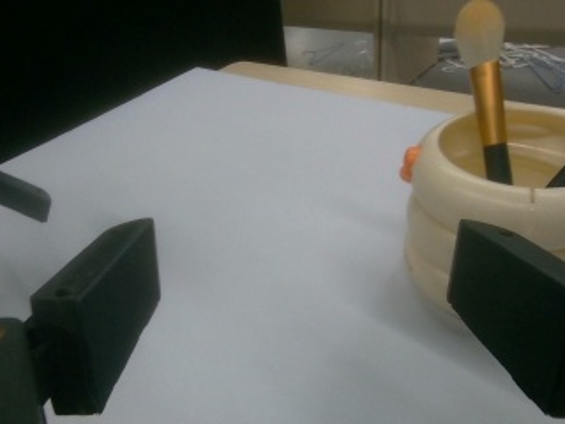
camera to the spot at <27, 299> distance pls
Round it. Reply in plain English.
The spot at <27, 299> lies at roughly 0.30 meters from the camera.
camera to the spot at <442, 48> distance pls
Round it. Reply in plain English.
The spot at <442, 48> lies at roughly 2.06 meters from the camera.
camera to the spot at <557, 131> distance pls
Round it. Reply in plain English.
The spot at <557, 131> lies at roughly 0.23 meters from the camera.
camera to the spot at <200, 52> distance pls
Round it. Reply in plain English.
The spot at <200, 52> lies at roughly 1.10 meters from the camera.
